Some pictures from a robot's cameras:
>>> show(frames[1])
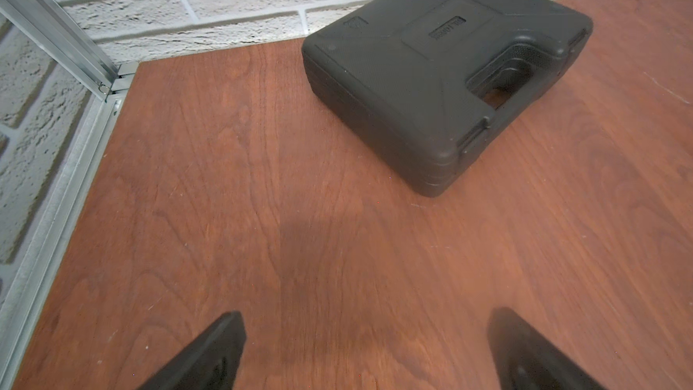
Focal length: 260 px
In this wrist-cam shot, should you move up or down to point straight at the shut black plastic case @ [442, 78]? It has to go up to point at the shut black plastic case @ [442, 78].
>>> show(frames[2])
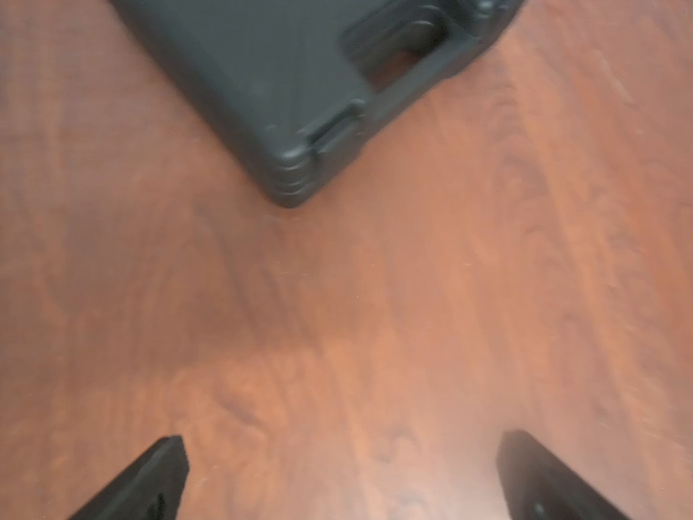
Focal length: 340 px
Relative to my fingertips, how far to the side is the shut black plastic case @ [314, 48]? From here, 1.8 centimeters left.
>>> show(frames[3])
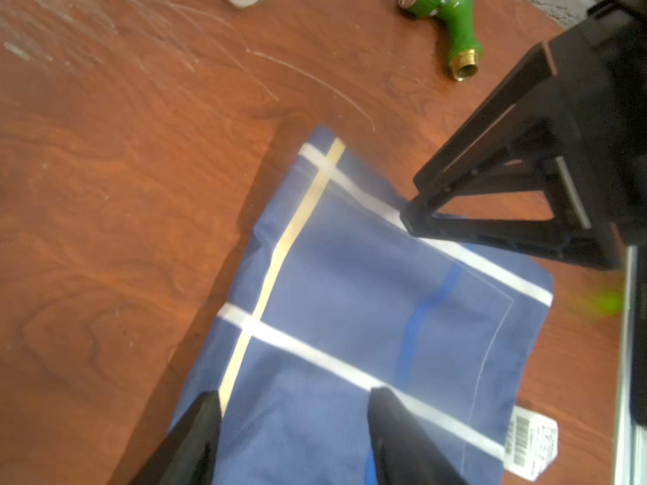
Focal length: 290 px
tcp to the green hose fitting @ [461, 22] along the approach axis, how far Around 24.6 centimeters forward.
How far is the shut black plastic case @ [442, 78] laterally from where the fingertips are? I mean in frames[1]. Probably 6.1 centimeters right.
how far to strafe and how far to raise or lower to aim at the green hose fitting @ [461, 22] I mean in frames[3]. 14.5 centimeters right and 12.6 centimeters up to line up with the green hose fitting @ [461, 22].
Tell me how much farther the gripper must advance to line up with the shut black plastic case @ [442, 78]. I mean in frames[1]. Roughly 16.6 centimeters ahead of the tips.
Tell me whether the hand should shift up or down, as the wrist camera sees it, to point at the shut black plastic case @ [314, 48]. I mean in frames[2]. I'd say up.
